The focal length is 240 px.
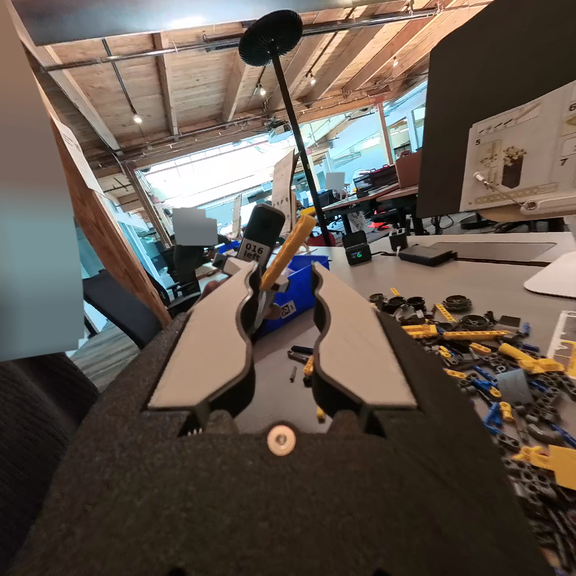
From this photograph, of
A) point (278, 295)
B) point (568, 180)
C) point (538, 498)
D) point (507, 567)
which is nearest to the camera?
point (507, 567)

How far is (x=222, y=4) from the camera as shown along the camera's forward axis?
1.884m

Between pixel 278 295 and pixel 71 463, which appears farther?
pixel 278 295

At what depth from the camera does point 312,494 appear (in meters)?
0.045

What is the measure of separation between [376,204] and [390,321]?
9.016 feet

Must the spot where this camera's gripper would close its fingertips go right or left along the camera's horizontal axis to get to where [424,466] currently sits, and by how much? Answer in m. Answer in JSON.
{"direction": "right", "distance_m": 0.027}

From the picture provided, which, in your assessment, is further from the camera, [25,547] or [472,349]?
[472,349]

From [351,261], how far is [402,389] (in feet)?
2.437

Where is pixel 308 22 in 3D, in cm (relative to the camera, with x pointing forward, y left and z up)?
(357.2, -29.9, 392.7)

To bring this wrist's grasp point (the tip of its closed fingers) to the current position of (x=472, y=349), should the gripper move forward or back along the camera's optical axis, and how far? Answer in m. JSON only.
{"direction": "forward", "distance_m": 0.147}

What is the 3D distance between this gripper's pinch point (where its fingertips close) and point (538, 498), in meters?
0.233

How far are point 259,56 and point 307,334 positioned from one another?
1.902 metres

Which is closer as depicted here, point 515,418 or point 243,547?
point 243,547

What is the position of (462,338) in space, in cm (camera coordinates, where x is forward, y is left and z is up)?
(31.8, -22.9, -6.6)

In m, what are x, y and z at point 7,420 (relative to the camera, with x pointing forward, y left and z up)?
(0.184, 0.214, -0.101)

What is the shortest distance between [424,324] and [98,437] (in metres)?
0.396

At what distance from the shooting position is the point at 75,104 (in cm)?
313.7

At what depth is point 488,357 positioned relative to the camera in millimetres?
281

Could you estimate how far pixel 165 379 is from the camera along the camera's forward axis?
6.9 cm

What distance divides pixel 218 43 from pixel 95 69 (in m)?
1.632

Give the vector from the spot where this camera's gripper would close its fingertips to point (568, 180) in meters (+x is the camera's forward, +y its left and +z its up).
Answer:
(0.128, -0.326, 0.111)

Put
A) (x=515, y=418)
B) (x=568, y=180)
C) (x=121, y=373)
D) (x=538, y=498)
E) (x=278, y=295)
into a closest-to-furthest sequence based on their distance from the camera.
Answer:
(x=121, y=373) → (x=538, y=498) → (x=515, y=418) → (x=568, y=180) → (x=278, y=295)

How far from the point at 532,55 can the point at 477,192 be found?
0.163 m

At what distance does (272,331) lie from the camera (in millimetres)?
549

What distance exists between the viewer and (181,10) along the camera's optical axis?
6.070ft

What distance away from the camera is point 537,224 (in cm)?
213.5

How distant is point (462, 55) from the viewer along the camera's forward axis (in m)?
0.376
